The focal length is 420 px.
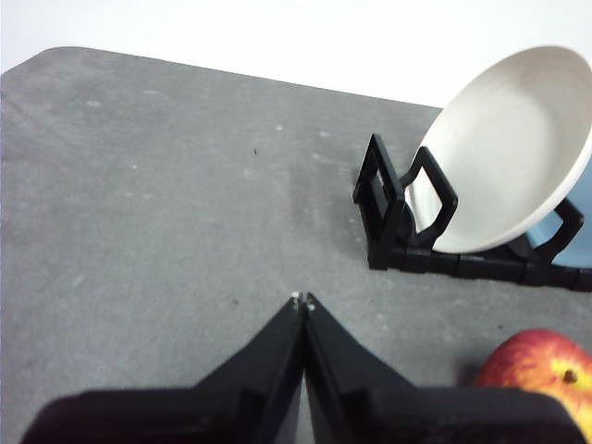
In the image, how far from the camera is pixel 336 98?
2.432 ft

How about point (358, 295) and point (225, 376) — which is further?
point (358, 295)

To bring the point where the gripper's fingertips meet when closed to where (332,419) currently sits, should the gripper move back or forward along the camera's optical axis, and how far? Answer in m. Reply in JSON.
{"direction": "back", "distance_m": 0.053}

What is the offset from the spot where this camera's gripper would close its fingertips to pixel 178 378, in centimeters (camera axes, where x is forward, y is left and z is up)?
(13.0, 7.8, -7.0)

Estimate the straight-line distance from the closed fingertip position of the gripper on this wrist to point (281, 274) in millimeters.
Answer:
224

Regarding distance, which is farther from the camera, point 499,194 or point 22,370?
point 499,194

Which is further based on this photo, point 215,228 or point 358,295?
point 215,228

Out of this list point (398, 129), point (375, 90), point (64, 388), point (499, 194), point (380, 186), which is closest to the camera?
point (64, 388)

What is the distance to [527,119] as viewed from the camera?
38.8 centimetres

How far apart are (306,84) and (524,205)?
1.714 ft

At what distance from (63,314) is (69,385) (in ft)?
0.181

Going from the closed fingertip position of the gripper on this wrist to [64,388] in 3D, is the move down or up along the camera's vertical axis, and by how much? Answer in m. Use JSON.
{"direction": "down", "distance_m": 0.069}

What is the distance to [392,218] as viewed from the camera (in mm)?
357

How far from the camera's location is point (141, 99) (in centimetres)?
58.5

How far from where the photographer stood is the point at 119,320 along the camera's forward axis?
288 millimetres

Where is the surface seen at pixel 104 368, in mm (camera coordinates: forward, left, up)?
(259, 122, -90)

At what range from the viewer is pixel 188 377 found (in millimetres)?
264

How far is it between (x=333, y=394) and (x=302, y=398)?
20.5 centimetres

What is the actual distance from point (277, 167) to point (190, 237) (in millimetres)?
169

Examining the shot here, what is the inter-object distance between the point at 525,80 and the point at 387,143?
241mm

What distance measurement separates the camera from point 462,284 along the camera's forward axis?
391 mm

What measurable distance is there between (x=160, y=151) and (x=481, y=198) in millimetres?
347

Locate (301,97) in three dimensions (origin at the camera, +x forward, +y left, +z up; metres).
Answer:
(0.713, 0.004, 0.212)

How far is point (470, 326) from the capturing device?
1.147ft

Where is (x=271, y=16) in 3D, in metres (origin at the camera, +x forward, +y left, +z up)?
(0.705, 0.053, 0.345)

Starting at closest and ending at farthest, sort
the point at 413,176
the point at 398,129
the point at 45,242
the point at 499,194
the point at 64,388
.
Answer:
the point at 64,388
the point at 45,242
the point at 499,194
the point at 413,176
the point at 398,129

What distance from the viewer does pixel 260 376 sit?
0.268ft
